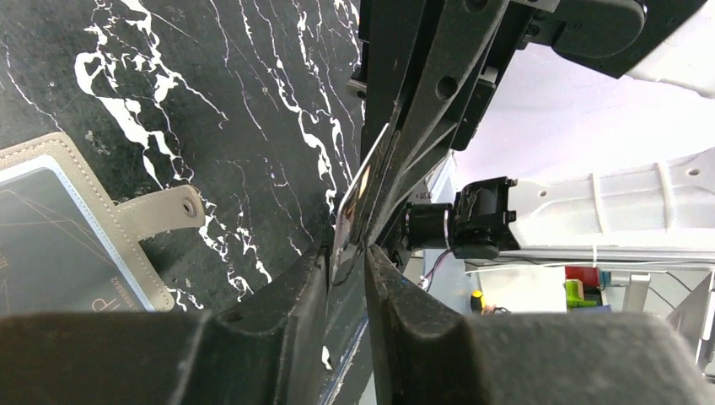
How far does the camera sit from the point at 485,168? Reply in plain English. The depth of the point at 485,168 is 72.3 cm.
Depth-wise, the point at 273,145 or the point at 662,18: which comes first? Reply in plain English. Comparing the point at 273,145 with the point at 662,18, the nearer to the camera is the point at 662,18.
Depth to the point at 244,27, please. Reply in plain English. The distance between the lens and the point at 244,27 is 26.6 cm.
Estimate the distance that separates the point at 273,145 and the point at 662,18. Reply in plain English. The real-world distance between the point at 273,145 and the point at 662,18 is approximately 25.0 cm.
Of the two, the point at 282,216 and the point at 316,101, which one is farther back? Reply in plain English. From the camera's viewpoint, the farther of the point at 282,216 and the point at 316,101 is the point at 316,101.
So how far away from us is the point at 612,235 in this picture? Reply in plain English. The distance from the camera to the point at 612,235 is 36.8 cm.
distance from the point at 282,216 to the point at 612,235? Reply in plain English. The distance separating the point at 282,216 and the point at 612,235 is roughly 33.1 cm.
